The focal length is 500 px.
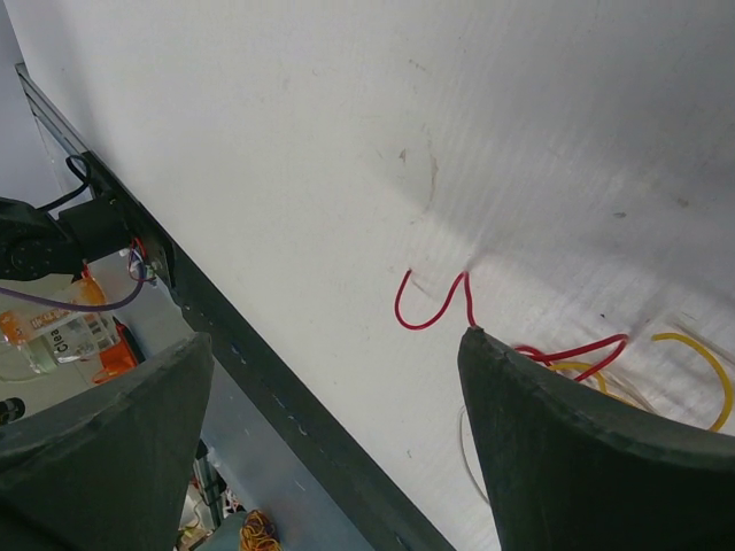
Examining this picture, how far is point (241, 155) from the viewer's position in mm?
300

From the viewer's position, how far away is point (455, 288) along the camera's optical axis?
0.688 feet

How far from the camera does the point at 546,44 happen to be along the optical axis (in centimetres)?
14.6

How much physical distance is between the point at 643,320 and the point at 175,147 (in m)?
0.33

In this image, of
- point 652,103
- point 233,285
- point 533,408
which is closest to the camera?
point 533,408

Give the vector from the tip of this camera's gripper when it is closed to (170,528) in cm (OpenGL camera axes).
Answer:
(-3.4, -3.8, 4.1)

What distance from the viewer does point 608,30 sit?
0.13m

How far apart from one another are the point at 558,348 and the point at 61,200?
62.8 centimetres

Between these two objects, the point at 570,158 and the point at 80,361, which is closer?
the point at 570,158

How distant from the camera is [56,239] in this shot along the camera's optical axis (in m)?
0.48

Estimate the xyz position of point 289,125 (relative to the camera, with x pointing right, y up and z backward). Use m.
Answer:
(-0.040, 0.077, -0.252)

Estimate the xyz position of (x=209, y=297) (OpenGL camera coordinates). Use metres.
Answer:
(-0.151, -0.021, -0.466)

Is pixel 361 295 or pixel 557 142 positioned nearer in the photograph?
pixel 557 142

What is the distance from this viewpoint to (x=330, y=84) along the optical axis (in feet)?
0.71

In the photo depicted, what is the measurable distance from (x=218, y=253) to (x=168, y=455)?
30.6cm

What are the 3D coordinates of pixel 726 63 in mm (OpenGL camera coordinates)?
(83, 49, -120)

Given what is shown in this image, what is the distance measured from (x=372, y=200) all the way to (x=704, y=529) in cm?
19.0

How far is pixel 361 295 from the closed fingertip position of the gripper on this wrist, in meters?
0.12

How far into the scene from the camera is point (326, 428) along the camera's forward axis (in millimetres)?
394

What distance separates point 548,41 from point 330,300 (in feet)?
0.63

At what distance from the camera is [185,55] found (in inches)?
11.71

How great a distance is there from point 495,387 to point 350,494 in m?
0.35

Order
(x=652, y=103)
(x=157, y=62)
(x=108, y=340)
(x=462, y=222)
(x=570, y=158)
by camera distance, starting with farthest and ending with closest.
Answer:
(x=108, y=340) > (x=157, y=62) > (x=462, y=222) > (x=570, y=158) > (x=652, y=103)

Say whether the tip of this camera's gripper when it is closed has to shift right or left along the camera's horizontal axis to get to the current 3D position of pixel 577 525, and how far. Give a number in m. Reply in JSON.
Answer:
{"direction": "right", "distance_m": 0.043}

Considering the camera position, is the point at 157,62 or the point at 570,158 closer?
the point at 570,158

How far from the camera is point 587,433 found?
0.247 ft

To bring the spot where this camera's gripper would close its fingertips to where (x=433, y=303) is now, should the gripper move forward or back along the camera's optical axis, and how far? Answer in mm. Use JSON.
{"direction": "forward", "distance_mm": 84}
